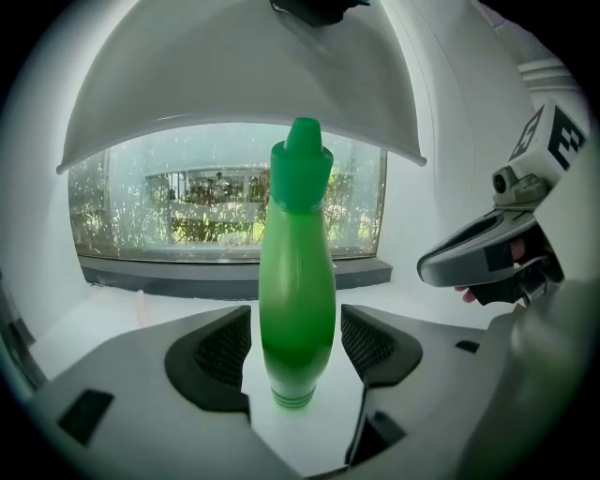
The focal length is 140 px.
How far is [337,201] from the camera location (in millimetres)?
398

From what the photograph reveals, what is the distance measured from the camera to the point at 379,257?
391 mm

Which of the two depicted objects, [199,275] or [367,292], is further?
[367,292]

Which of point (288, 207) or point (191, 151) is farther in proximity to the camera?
point (191, 151)

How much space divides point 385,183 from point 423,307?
340 mm

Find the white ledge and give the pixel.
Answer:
(131, 308)

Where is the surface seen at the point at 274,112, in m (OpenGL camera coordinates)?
(-0.030, 0.142, -0.127)

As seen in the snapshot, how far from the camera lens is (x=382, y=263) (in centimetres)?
35.9

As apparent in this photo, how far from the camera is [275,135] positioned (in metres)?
0.350

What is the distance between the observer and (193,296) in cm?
24.9

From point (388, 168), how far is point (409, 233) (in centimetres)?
19.6

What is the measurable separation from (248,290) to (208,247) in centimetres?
21.9

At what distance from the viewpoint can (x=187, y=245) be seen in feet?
1.253

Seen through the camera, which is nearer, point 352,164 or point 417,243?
point 417,243

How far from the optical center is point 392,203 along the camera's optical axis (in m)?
0.343

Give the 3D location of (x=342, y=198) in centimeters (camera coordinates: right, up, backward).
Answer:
(12.3, 11.8, -39.5)

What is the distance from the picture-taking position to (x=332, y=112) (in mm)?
131

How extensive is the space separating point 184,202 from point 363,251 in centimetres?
57.5
